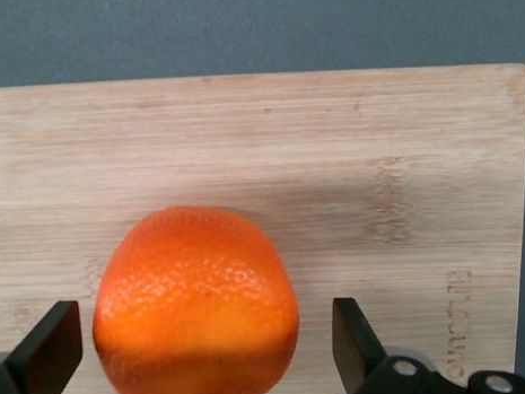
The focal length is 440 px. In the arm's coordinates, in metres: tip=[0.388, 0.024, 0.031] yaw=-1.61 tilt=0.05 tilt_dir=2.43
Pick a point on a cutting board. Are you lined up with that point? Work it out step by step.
Cutting board: at (382, 177)
Where the gripper would land: (208, 328)
Offset right in the image ≈ 0.070 m
Offset up in the image ≈ 0.053 m
Image right, in the arm's axes = (cos(yaw), sin(yaw)) = (cos(-1.61), sin(-1.61)) = (-0.039, -0.999)
Image up, in the arm's axes = (-sin(yaw), cos(yaw)) = (0.999, -0.039)
Move = offset right * image right + offset up * image up = 0.070 * (-0.039, -0.999) + 0.053 * (0.999, -0.039) = (0.050, -0.072) m
Target = tip + move = (0.388, 0.024) + (0.050, -0.072) = (0.438, -0.048) m
Length of the move = sqrt(0.050^2 + (-0.072)^2) = 0.088 m
Lined up (within 0.02 m)? 0.088 >= 0.02, so no
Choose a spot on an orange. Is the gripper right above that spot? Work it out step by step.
Orange: at (195, 324)
Where the gripper would land: (208, 328)
Offset right in the image ≈ 0.000 m
Offset up in the image ≈ 0.021 m
Image right, in the arm's axes = (cos(yaw), sin(yaw)) = (cos(-1.61), sin(-1.61)) = (-0.039, -0.999)
Image up, in the arm's axes = (-sin(yaw), cos(yaw)) = (0.999, -0.039)
Move = offset right * image right + offset up * image up = 0.000 * (-0.039, -0.999) + 0.021 * (0.999, -0.039) = (0.021, -0.001) m
Target = tip + move = (0.388, 0.024) + (0.021, -0.001) = (0.409, 0.023) m
Length of the move = sqrt(0.021^2 + (-0.001)^2) = 0.021 m
Lined up (within 0.02 m)? 0.021 >= 0.02, so no
